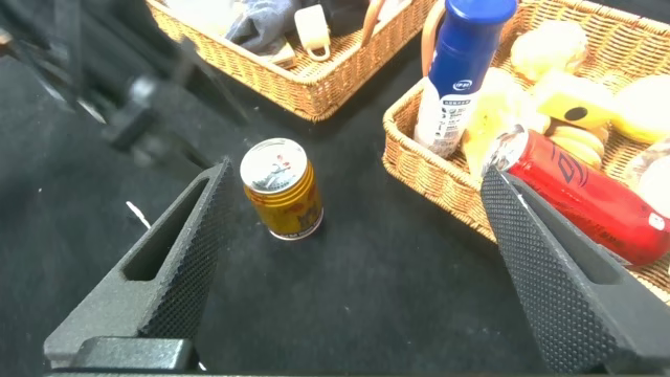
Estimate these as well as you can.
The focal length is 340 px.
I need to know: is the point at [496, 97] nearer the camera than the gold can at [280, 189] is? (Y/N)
N
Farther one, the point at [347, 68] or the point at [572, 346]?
point at [347, 68]
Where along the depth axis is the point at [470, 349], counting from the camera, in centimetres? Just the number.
28.6
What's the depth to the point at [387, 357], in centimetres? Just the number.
29.0
